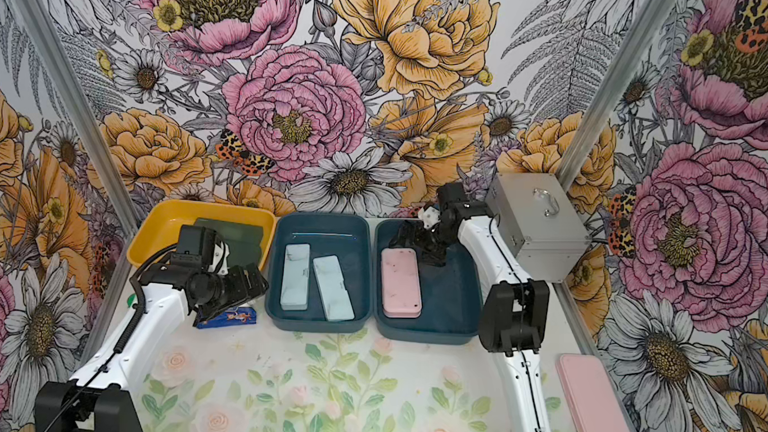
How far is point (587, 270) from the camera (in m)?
1.071
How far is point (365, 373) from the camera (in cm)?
94.4
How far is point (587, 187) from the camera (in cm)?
106.8
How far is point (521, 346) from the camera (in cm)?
72.8
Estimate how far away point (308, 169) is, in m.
1.134
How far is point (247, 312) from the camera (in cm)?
102.3
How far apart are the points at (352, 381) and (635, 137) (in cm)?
79.7
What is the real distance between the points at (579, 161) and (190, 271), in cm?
101.0
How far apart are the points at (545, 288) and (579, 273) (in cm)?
50.3
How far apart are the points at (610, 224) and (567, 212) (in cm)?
9.7
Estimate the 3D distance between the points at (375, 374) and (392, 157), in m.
0.551
